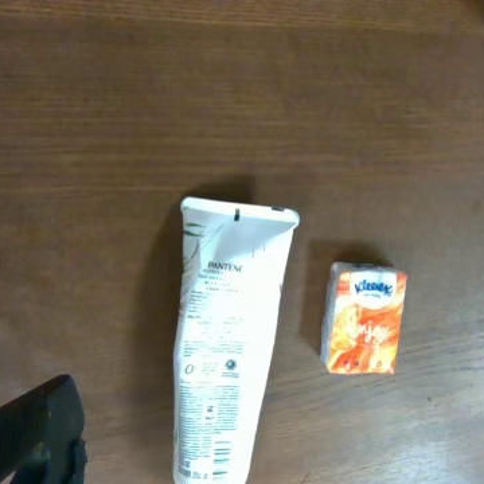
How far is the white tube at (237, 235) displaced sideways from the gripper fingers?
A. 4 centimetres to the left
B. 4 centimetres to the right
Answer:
A. 4 centimetres to the left
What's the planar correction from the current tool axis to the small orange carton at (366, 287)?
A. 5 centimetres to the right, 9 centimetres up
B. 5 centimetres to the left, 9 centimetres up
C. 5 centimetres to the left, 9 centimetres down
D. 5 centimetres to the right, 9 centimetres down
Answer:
D. 5 centimetres to the right, 9 centimetres down
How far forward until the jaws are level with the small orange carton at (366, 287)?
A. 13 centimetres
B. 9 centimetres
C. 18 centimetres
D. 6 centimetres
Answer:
C. 18 centimetres
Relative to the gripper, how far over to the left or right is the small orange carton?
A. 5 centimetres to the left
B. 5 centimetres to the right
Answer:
B. 5 centimetres to the right
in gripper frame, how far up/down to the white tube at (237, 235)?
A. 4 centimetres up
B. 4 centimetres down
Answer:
B. 4 centimetres down
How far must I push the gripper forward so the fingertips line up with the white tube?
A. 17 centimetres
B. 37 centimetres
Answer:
A. 17 centimetres
